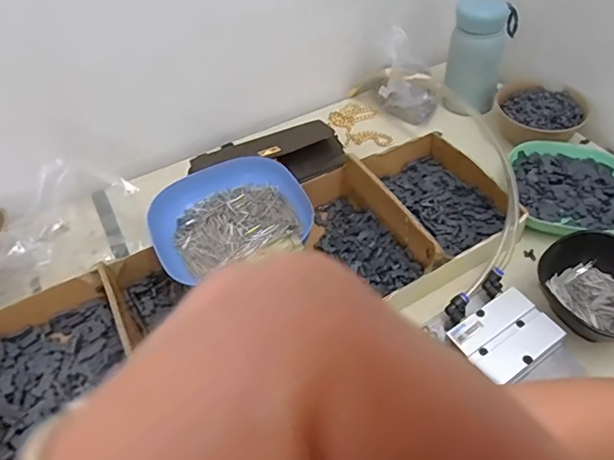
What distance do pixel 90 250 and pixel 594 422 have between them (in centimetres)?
49.3

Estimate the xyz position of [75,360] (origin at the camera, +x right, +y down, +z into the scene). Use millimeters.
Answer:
(-198, 113, 470)

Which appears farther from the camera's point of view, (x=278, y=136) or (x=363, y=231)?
(x=278, y=136)

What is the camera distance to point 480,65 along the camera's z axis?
2.041 ft

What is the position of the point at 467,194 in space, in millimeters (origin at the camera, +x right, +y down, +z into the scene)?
(184, -41, 548)

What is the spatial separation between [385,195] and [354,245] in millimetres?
63

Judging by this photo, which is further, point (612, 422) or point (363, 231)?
point (363, 231)

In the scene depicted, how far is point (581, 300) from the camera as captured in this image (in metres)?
0.444

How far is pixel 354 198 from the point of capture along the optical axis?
22.46 inches

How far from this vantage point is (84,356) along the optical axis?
1.547ft

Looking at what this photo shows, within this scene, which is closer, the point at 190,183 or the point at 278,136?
the point at 190,183

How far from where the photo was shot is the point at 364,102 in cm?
70.7

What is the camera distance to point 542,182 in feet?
1.803

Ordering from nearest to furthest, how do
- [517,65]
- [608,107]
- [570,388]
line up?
[570,388] < [608,107] < [517,65]

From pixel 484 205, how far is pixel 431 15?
0.980ft

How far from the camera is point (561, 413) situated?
0.986 ft

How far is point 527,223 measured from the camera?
1.658 ft

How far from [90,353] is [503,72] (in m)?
0.642

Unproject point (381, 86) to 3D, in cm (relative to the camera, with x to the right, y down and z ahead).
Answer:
(10.6, -20.3, 68.8)

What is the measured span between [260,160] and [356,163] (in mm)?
99

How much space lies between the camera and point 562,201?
21.00 inches

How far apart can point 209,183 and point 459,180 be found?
277 millimetres

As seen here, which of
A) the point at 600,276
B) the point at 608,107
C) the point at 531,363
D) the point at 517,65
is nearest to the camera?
the point at 531,363
